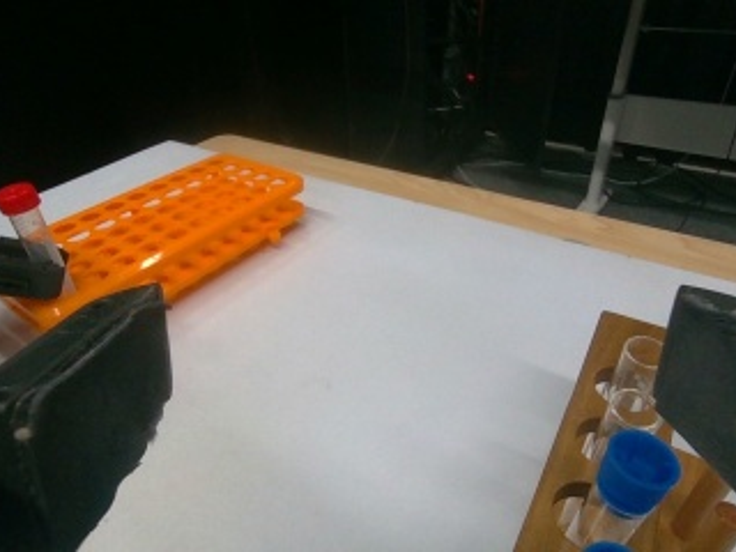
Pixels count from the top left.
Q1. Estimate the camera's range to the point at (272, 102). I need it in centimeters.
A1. Roughly 174.2 cm

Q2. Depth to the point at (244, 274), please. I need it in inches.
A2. Roughly 16.4 in

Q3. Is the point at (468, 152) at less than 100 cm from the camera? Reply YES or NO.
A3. NO

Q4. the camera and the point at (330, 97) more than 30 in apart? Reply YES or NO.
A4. YES

